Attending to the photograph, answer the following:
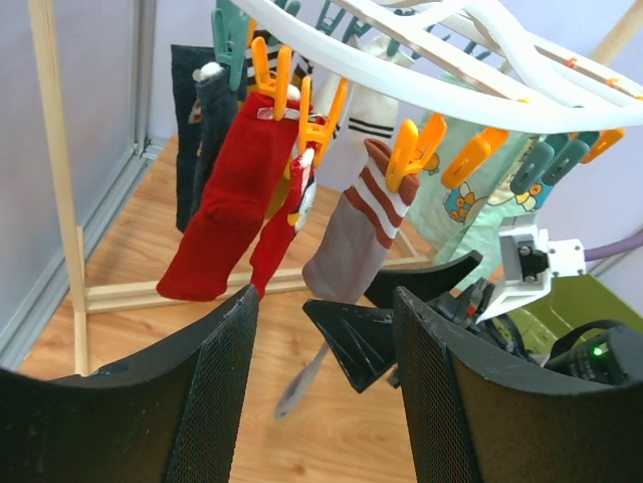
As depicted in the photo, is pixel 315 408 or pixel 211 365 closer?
pixel 211 365

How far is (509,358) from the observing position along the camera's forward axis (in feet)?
0.28

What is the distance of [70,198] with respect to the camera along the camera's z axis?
36.0cm

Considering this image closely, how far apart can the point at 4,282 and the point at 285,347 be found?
1.193 feet

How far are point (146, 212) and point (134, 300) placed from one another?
0.19m

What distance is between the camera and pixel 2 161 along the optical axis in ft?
1.33

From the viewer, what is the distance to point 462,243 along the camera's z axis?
569 mm

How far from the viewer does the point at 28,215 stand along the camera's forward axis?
47.9 centimetres

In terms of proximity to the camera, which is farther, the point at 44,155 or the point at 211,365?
the point at 44,155

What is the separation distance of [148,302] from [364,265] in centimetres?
37.4

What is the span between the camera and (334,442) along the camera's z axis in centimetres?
51.8

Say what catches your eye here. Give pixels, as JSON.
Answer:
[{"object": "socks", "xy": [226, 201]}, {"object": "grey sock", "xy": [352, 236]}]

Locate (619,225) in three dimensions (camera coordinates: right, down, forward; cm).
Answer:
(73.5, -4.6, 97.9)

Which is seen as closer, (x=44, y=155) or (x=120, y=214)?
(x=44, y=155)

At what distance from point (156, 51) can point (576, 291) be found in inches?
35.72

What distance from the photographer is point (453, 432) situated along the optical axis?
8.0cm

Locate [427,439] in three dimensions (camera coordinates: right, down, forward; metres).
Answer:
(0.025, 0.050, 0.100)

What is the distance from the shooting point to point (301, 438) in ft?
1.66
